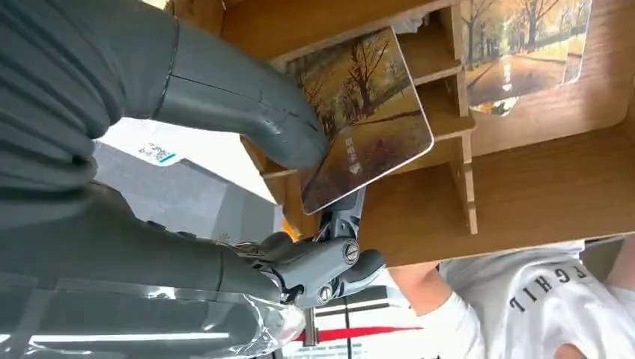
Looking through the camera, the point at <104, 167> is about 66.3 in away.
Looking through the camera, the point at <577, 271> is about 29.5 in away.
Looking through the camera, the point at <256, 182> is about 15.1 in away.
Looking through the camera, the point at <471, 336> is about 25.5 in away.
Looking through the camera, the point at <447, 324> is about 25.1 in away.
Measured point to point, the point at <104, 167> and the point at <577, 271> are 78.0 in apart.
